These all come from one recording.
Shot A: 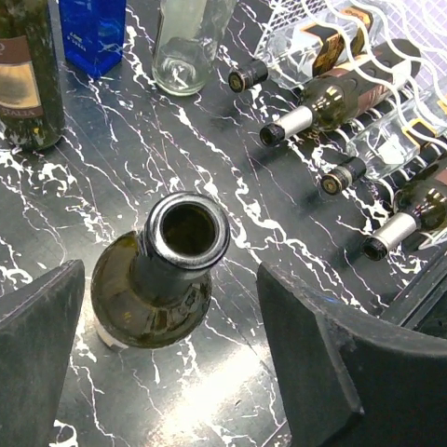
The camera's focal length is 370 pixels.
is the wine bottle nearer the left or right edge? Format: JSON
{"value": "right"}
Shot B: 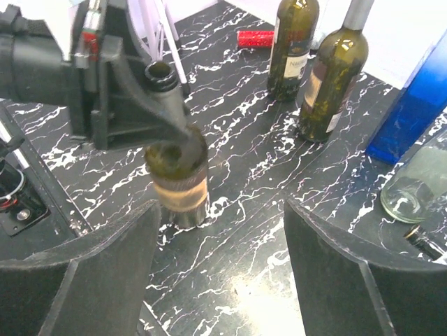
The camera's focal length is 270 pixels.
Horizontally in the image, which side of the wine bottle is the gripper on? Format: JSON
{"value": "left"}
